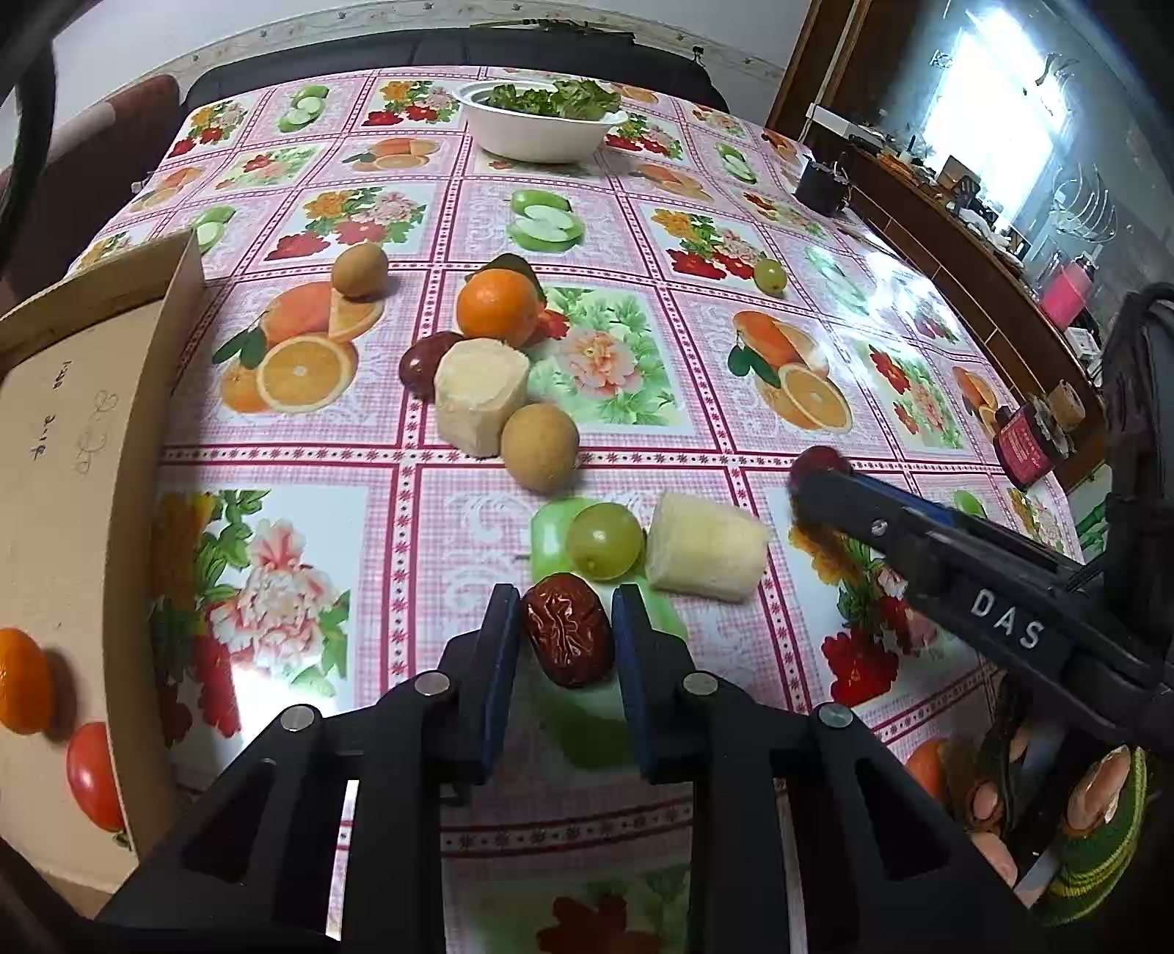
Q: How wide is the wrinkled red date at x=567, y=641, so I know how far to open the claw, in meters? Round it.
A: 0.02 m
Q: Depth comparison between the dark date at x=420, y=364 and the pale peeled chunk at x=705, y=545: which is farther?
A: the dark date
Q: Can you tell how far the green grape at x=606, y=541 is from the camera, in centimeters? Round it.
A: 13 cm
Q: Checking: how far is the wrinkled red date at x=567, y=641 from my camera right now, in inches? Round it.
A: 4 in
